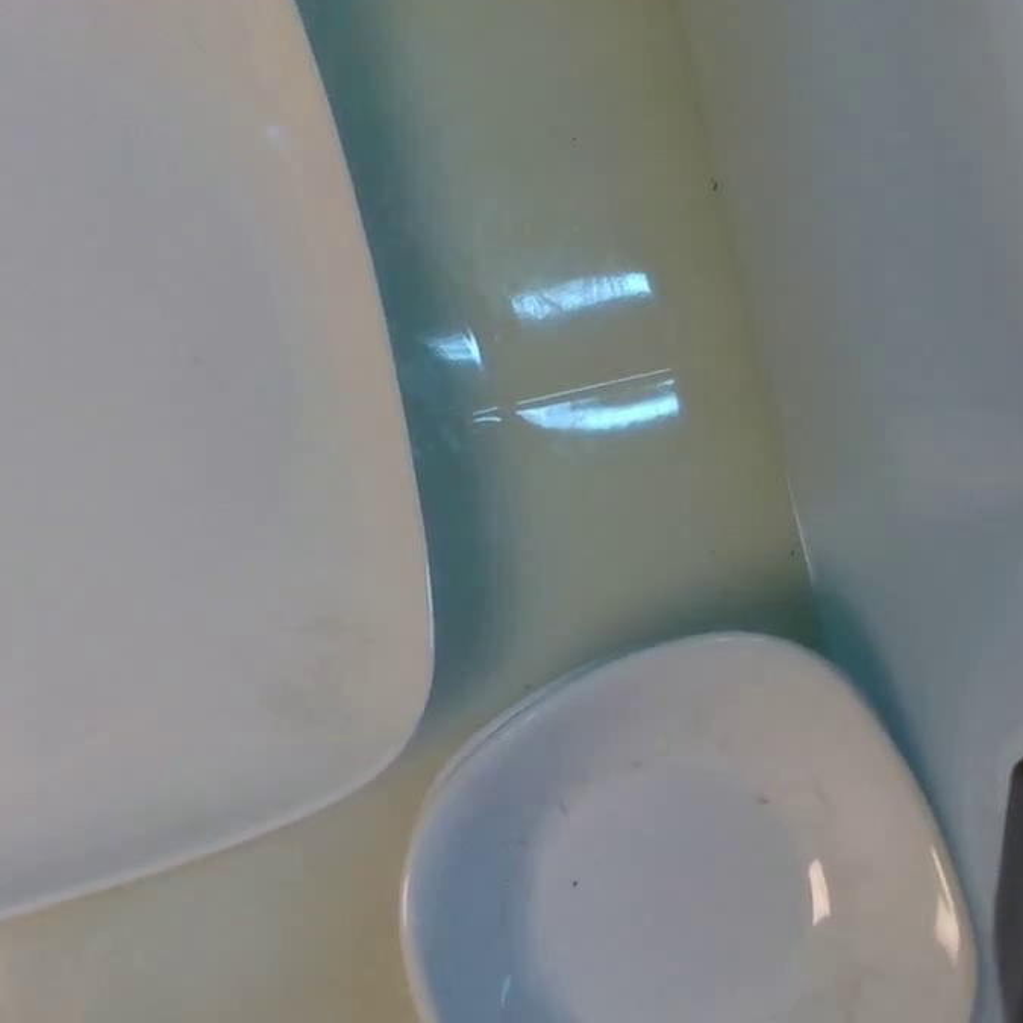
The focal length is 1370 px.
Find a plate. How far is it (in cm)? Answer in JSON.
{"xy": [678, 866], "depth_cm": 34.0}
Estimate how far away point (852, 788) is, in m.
0.335
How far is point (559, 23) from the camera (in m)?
0.350
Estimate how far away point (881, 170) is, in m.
0.279
